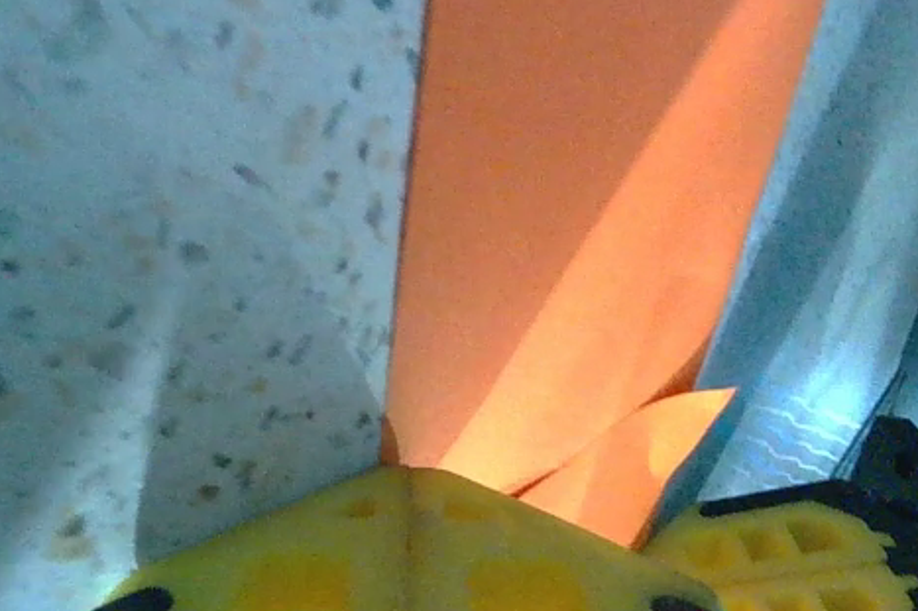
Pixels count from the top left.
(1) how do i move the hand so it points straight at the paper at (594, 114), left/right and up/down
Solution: right 25 millimeters, then up 40 millimeters
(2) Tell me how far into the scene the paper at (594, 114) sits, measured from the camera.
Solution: 102 millimeters
